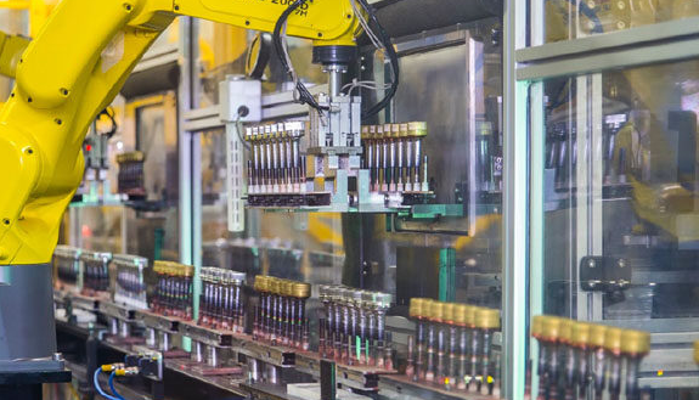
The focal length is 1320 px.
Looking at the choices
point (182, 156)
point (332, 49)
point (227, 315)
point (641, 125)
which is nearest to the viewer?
point (641, 125)

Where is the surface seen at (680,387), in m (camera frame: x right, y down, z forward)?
(0.60, 0.34, 2.45)

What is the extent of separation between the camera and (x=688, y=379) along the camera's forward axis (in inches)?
94.8

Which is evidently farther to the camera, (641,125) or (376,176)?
(376,176)

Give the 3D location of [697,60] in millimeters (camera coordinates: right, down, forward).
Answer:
(630, -254, 2436)

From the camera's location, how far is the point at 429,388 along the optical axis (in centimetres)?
275

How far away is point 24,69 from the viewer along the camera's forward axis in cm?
338

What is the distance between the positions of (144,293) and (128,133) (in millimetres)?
1234

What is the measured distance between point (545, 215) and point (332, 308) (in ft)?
2.23

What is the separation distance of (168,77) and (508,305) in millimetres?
2687

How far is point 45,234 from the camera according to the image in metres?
3.65

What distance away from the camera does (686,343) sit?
8.67 ft

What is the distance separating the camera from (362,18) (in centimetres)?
324

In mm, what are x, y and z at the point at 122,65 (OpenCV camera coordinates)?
(-617, -367, 3557)

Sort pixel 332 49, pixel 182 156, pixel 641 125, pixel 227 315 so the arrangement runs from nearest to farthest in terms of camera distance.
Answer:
1. pixel 641 125
2. pixel 332 49
3. pixel 227 315
4. pixel 182 156

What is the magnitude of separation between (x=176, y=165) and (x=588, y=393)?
3.03m

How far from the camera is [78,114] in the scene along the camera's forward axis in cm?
361

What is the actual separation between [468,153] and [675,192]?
0.59m

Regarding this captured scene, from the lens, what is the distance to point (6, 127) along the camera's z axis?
3472 mm

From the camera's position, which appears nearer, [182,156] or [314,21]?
[314,21]

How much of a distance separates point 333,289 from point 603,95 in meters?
0.89

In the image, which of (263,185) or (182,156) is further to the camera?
(182,156)

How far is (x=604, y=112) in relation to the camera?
2.75 metres
